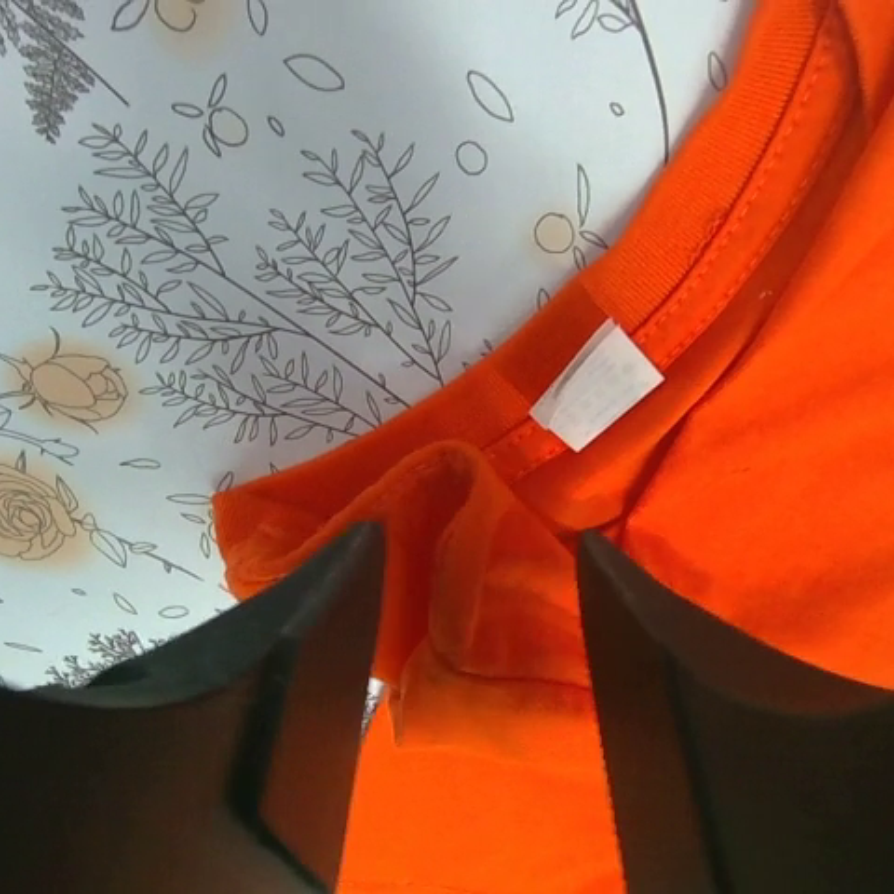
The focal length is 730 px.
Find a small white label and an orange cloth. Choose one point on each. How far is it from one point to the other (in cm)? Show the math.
Small white label: pixel (609, 377), depth ~ 15.5 cm
Orange cloth: pixel (850, 278), depth ~ 15.0 cm
Gap in the image plane ~ 5.3 cm
Depth gap = 15.5 - 15.0 = 0.5 cm
Distance = sqrt(gap in the image plane**2 + depth gap**2) = sqrt(5.3**2 + 0.5**2) = 5.3 cm
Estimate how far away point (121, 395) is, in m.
0.16
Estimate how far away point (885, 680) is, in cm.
20.5
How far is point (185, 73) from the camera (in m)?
0.13
